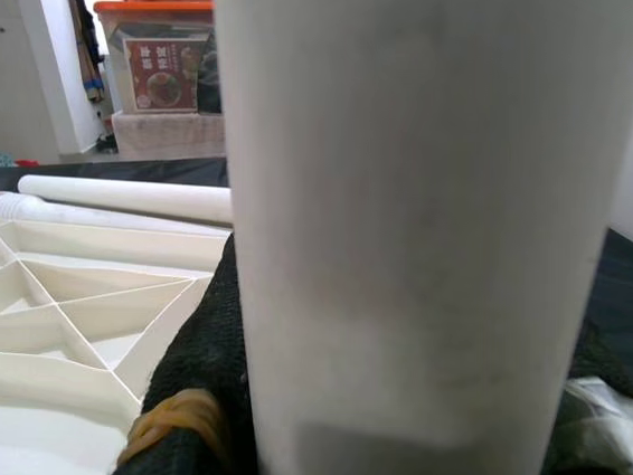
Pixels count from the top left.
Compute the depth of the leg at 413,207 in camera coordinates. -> approx. 5.0 centimetres
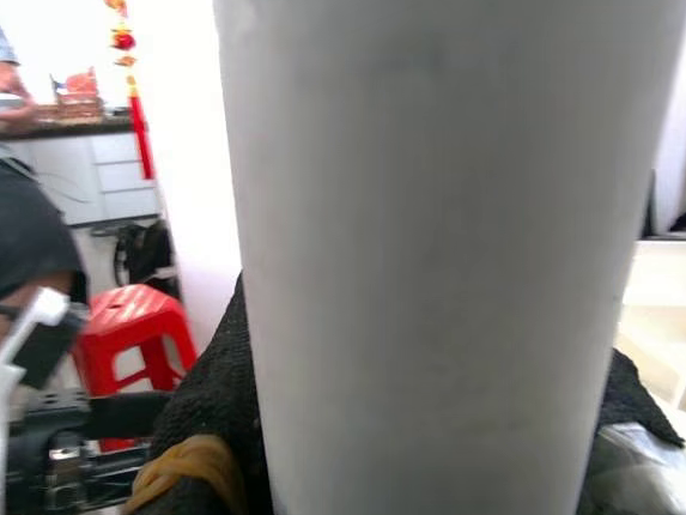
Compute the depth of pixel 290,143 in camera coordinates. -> approx. 5.2 centimetres
